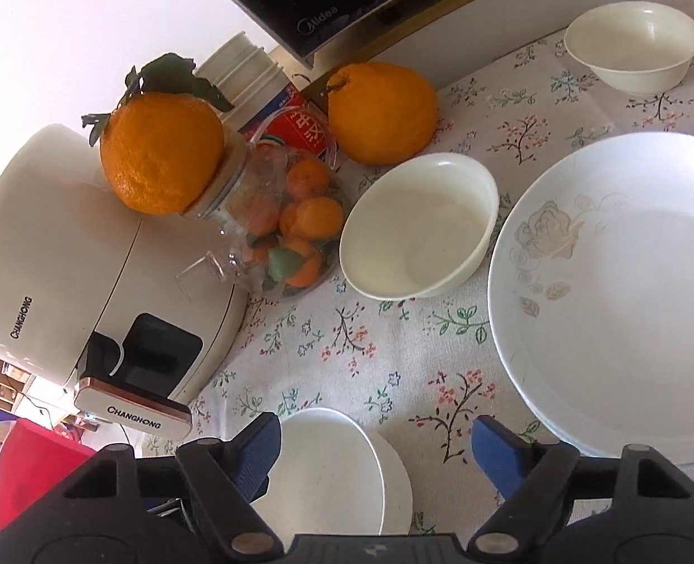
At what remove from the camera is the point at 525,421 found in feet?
0.650

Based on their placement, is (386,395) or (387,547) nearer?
(387,547)

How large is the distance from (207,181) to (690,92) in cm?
37.4

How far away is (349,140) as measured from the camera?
1.145 feet

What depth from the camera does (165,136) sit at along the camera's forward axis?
255 millimetres

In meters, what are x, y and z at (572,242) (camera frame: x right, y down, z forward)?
(0.122, -0.024, 0.202)

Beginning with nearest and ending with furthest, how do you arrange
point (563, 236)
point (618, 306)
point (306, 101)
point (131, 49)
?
1. point (618, 306)
2. point (563, 236)
3. point (306, 101)
4. point (131, 49)

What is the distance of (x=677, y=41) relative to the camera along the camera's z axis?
0.663 ft

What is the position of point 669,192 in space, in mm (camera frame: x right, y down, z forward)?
(173, -54, 173)

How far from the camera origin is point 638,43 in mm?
238

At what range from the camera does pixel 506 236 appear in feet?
0.681

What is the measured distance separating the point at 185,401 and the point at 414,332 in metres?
0.272

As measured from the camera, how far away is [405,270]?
30.2 cm

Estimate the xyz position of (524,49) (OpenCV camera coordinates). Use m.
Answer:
(0.167, -0.233, 0.336)

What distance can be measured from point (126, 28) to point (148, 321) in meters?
0.407

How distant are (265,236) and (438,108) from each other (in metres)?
0.186

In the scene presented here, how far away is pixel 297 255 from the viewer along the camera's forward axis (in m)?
0.337

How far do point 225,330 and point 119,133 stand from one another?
0.710ft

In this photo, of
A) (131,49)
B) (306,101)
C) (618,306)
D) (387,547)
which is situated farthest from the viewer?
(131,49)

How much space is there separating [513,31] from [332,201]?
10.50 inches

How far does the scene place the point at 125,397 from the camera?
0.307m

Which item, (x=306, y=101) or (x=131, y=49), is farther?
(x=131, y=49)

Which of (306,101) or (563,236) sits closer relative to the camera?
(563,236)
